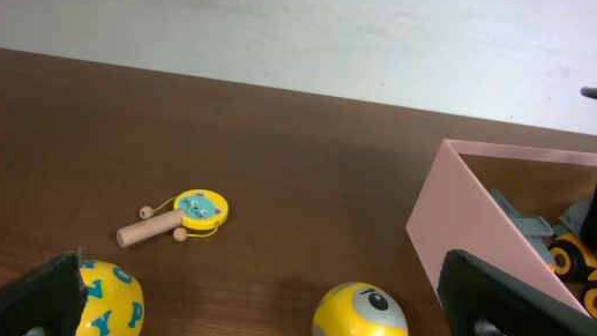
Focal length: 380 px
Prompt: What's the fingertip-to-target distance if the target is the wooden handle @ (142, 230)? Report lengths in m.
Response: 0.24 meters

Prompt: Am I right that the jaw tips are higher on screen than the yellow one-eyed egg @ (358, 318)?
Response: yes

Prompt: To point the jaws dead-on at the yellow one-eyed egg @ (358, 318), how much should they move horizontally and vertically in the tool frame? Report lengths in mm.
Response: right: 54 millimeters, then down: 115 millimeters

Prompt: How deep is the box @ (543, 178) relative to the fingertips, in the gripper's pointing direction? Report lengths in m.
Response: 0.21 meters

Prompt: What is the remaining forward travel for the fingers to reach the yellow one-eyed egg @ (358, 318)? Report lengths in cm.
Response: 8 centimeters

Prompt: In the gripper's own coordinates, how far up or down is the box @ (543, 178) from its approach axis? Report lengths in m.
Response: down: 0.11 meters

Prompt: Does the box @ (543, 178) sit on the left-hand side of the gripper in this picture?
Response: no

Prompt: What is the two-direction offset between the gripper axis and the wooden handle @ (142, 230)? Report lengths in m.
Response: left: 0.10 meters, then down: 0.13 meters

